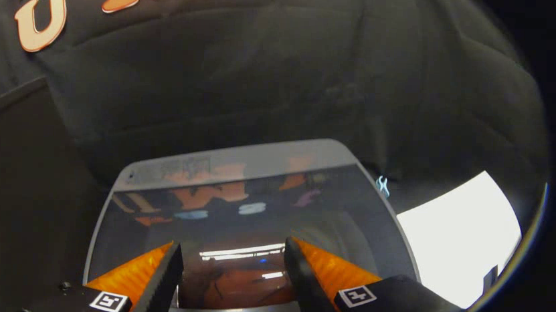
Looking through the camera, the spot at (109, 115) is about 21.9 inches away.
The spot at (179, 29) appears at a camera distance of 18.4 inches.
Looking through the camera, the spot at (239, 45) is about 22.1 inches away.
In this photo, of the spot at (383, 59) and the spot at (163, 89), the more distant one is the spot at (383, 59).
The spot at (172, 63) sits 20.8 inches from the camera.
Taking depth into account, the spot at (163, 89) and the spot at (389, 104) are 36.8 inches apart.
